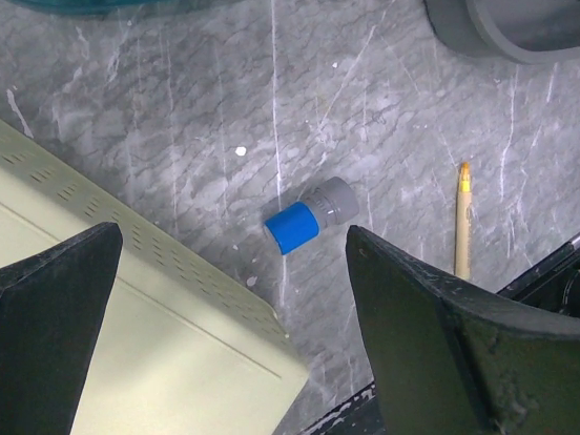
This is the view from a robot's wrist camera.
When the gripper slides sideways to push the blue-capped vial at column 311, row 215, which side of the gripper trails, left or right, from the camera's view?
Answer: left
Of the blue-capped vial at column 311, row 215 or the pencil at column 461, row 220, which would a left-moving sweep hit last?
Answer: the blue-capped vial
